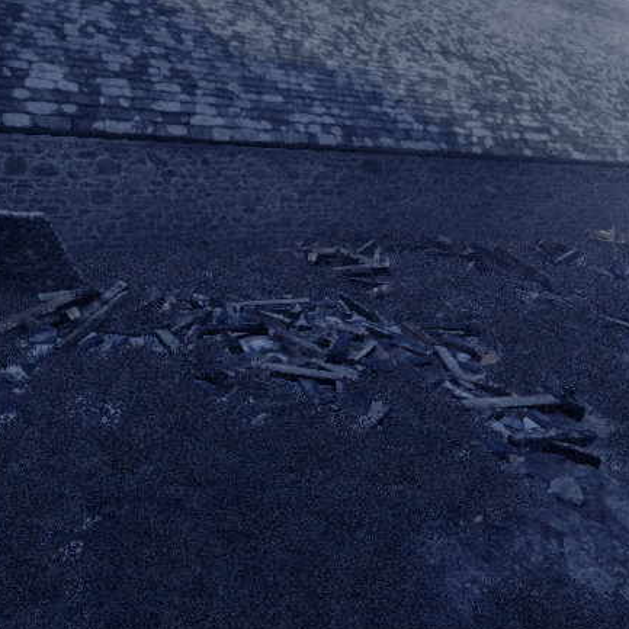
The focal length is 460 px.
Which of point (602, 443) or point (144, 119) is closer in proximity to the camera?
point (602, 443)

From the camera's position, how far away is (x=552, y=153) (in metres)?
15.4

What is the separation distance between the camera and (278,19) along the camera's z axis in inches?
512

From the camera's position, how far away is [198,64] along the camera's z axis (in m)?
11.3

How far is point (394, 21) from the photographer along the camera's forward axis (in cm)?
1520

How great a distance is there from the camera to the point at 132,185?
10.3 metres

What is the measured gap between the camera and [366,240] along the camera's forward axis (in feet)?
44.8

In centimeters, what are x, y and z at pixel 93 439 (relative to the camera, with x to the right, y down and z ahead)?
(-231, 131, 462)

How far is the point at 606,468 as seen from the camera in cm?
563

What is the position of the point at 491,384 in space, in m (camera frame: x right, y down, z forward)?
(2.59, 1.05, 6.99)

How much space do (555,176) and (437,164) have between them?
191 inches

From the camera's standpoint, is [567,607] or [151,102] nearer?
[567,607]

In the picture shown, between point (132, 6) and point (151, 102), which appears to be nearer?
point (151, 102)

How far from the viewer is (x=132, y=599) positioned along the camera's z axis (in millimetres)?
3125

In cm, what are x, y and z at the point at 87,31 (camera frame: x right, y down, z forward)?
(-504, -622, 1040)

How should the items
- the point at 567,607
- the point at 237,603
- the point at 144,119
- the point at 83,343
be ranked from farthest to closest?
the point at 144,119 → the point at 83,343 → the point at 567,607 → the point at 237,603

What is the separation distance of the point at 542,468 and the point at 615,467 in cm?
89

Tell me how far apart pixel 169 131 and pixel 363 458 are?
332 inches

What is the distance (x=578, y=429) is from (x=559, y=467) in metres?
0.67

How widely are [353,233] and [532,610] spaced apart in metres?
10.7

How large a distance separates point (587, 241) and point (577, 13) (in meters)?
11.1

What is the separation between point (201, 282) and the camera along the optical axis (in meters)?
9.75

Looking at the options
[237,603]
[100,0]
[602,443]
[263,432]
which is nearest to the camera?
[237,603]
